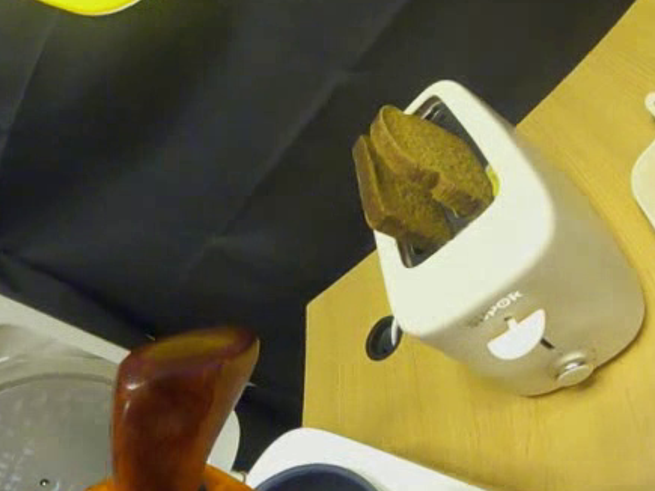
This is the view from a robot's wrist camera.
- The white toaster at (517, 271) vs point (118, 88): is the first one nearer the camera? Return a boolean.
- true
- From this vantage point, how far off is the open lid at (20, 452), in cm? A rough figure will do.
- 22 cm
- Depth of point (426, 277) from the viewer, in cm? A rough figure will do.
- 29 cm
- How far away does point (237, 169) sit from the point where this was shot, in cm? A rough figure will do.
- 68 cm
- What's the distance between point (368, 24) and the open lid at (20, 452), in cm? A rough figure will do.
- 60 cm
